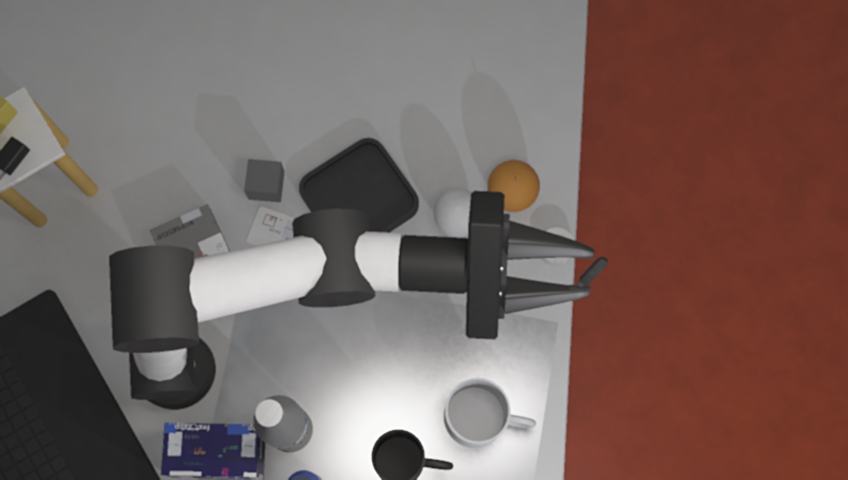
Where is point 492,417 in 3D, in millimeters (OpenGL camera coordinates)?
(90, -234, -1488)

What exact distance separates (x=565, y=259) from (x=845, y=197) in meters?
0.952

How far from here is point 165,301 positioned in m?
1.029

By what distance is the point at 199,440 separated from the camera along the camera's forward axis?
4.608 ft

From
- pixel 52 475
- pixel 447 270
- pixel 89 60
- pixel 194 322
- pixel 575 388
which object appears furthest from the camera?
pixel 575 388

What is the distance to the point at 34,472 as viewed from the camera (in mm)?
1457

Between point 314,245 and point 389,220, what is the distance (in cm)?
42.1

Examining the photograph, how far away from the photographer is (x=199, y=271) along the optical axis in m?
1.066

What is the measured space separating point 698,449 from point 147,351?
51.74 inches

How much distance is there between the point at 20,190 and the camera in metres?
1.561

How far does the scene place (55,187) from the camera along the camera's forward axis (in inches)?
61.52

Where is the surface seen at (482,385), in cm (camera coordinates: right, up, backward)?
(7.6, -18.9, -146.5)

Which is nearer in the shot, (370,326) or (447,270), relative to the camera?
(447,270)

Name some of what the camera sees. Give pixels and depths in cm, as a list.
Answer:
- mug (402,456): 147.5 cm
- plug (592,271): 115.2 cm

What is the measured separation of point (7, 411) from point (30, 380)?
0.048m

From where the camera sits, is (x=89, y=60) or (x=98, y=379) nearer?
(x=98, y=379)

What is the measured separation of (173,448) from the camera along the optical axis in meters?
1.402

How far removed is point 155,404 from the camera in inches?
57.52
